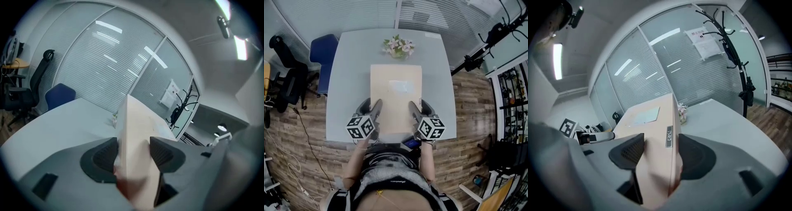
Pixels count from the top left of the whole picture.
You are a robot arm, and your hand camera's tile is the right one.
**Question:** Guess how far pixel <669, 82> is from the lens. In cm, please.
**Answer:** 80.0

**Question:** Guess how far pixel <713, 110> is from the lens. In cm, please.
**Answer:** 44.8

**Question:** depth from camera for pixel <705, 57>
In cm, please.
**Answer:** 55.1

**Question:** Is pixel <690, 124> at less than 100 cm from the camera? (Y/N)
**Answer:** Y

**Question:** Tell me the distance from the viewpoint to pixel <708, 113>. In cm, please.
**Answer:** 45.1

